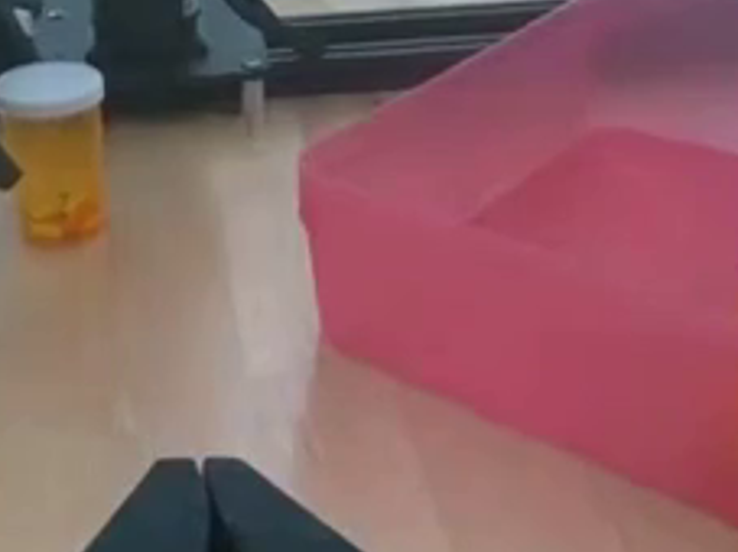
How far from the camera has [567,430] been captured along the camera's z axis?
0.34 metres

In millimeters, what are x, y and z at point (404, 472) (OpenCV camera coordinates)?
(10, 60, 331)

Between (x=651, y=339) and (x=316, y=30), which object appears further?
(x=316, y=30)

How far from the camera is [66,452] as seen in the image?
32.3 centimetres

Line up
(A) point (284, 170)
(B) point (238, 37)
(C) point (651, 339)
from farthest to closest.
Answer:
(B) point (238, 37) → (A) point (284, 170) → (C) point (651, 339)

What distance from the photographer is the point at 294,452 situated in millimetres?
334

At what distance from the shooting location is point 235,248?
0.45 m

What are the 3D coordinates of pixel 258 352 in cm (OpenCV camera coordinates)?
(-4.0, 2.7, 38.1)

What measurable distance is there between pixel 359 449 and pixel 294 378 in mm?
43

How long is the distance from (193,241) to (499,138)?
5.27 inches

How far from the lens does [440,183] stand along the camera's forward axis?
43.7 centimetres

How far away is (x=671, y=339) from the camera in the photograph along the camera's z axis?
30.3 cm

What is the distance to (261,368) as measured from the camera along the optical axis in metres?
0.37

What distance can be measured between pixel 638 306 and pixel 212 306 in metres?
0.16

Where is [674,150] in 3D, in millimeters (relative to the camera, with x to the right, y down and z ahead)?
(134, -56, 533)

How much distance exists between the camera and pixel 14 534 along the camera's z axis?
0.952 feet

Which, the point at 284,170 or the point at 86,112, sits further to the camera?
the point at 284,170

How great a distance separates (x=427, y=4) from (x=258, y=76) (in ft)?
0.52

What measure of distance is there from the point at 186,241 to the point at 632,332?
0.21 meters

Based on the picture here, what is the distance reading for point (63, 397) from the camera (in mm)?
348

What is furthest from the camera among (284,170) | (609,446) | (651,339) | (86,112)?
(284,170)

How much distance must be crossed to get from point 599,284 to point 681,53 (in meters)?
0.26
